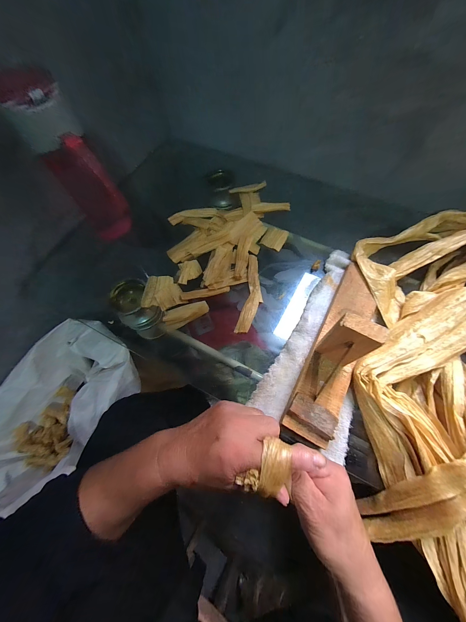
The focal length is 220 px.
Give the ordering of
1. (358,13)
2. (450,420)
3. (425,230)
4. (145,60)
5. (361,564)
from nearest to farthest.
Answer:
(361,564) → (450,420) → (358,13) → (425,230) → (145,60)

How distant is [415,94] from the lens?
334mm

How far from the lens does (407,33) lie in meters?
0.291

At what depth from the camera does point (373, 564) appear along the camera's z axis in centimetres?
19.3

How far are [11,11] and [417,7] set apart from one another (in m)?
0.510

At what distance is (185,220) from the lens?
0.440m

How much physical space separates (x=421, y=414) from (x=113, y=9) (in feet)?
2.493

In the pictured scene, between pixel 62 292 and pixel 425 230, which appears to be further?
pixel 62 292

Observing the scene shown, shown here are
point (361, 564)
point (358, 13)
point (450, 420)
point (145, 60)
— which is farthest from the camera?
point (145, 60)

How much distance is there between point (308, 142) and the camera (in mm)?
430

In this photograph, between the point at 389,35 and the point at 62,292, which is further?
the point at 62,292

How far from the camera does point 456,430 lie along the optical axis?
0.833ft

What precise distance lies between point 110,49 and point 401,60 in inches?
18.61

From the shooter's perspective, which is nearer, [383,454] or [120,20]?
[383,454]

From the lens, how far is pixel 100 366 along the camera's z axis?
1.436 feet

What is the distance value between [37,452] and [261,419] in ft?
1.569

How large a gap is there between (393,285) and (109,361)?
0.522 m

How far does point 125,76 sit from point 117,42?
4.1 cm

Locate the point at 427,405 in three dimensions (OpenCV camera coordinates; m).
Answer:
(0.245, 0.119, 0.279)

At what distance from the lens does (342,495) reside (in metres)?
0.204

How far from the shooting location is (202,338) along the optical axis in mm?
613

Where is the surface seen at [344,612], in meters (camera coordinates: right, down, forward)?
(0.100, 0.271, 0.199)

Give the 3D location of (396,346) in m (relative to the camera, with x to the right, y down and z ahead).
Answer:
(0.212, 0.046, 0.286)
